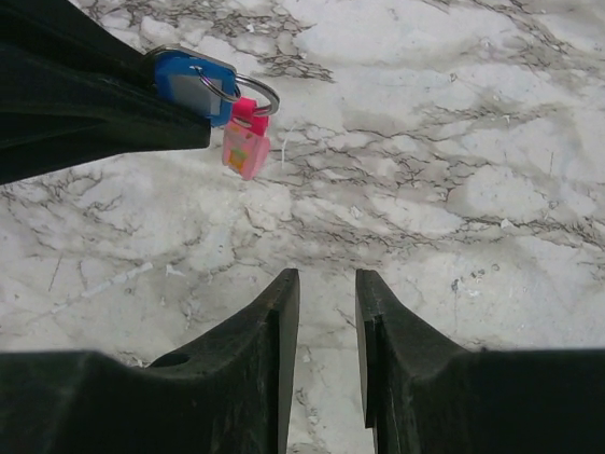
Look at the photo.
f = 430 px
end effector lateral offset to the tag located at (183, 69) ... Left by 37 mm.
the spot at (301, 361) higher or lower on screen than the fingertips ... Lower.
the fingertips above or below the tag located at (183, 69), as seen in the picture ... Below.
